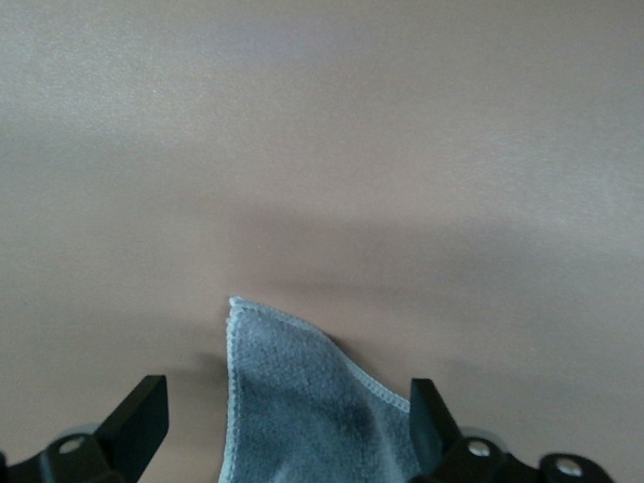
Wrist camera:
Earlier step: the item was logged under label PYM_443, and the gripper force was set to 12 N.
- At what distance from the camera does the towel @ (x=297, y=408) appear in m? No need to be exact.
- The towel @ (x=297, y=408) sits about 0.17 m away.
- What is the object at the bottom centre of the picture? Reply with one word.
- Cloth
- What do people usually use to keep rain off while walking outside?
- An umbrella or raincoat
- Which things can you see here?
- A blue-grey cloth, two black gripper fingers and a plain beige-grey surface.
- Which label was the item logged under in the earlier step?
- The item was logged under label PYM_443.
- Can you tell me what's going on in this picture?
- A gripper's two black fingers are on either side of a corner of blue-grey cloth, against a smooth, plain surface.
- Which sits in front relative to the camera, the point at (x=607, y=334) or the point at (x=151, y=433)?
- The point at (x=151, y=433) is closest.
